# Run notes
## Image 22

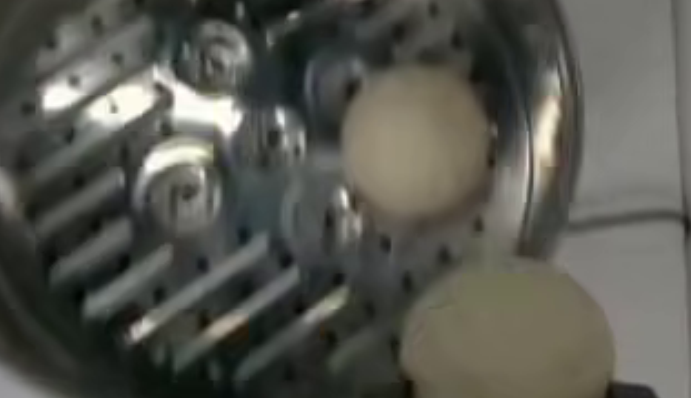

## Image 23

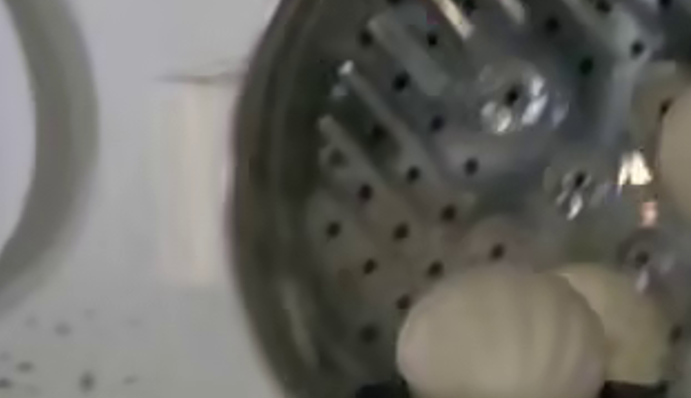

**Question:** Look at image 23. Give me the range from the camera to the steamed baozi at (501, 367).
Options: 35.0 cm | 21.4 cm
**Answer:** 21.4 cm

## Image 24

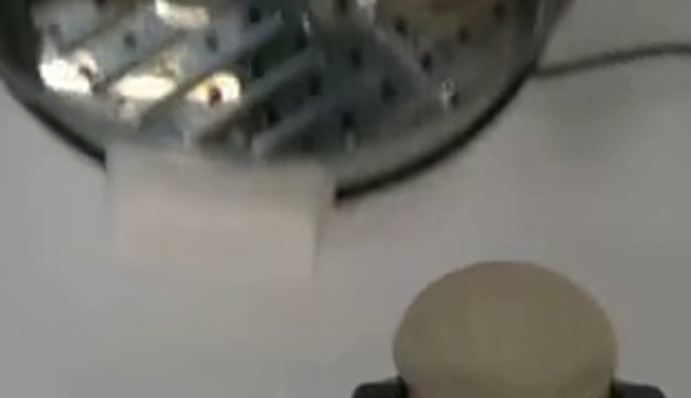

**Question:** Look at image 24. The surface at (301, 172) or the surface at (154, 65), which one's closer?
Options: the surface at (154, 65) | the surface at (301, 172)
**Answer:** the surface at (301, 172)

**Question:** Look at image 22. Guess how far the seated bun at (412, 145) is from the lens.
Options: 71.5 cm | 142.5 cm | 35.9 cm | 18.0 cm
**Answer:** 35.9 cm

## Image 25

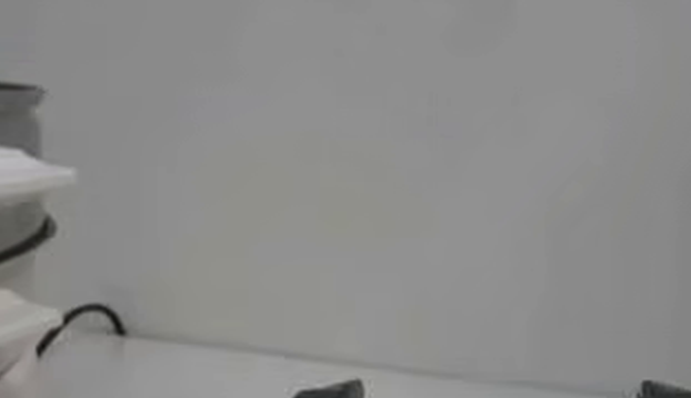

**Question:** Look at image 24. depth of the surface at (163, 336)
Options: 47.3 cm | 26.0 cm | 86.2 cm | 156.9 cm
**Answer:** 47.3 cm

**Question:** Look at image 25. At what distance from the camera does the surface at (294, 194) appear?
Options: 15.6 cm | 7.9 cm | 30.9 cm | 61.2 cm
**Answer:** 61.2 cm

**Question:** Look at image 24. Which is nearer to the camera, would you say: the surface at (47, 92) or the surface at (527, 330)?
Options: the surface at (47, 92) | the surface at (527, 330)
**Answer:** the surface at (527, 330)

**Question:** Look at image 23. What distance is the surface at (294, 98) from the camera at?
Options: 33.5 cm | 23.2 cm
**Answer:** 33.5 cm

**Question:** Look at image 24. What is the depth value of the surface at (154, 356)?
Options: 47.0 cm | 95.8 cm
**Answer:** 47.0 cm

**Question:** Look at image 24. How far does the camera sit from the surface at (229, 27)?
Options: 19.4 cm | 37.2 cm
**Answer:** 37.2 cm

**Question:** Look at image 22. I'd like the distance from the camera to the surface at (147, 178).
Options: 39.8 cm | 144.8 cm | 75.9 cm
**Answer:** 39.8 cm

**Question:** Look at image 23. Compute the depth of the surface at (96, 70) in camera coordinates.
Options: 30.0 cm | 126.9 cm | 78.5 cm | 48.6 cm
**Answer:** 48.6 cm

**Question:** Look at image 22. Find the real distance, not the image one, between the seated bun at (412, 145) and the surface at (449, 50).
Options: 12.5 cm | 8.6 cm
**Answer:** 8.6 cm

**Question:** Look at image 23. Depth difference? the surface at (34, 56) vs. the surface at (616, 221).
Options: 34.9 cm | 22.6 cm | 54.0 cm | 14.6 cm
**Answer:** 14.6 cm

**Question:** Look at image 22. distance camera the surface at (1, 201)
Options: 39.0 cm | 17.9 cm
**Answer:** 39.0 cm

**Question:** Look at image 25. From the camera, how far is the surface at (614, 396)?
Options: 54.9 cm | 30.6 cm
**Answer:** 54.9 cm

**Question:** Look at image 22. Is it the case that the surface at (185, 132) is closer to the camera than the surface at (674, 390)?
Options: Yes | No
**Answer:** Yes

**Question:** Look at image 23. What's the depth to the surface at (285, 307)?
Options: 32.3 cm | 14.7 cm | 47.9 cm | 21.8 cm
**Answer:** 32.3 cm

